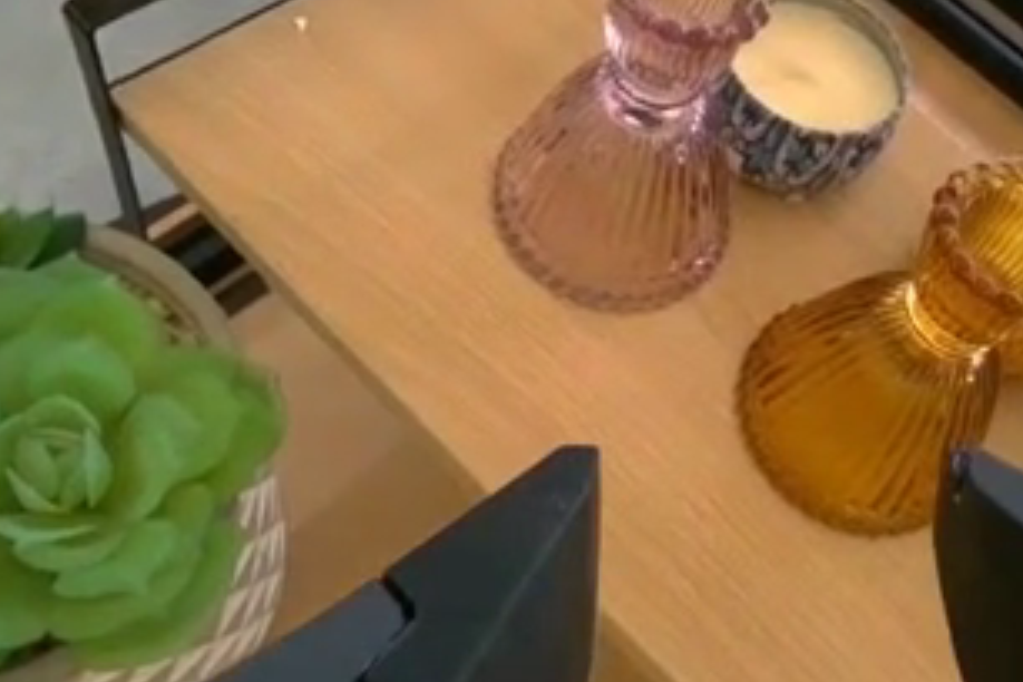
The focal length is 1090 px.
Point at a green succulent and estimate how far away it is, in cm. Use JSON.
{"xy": [58, 439], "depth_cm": 23.9}
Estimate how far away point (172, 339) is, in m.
0.269
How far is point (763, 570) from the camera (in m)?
0.272
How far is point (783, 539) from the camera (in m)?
0.278
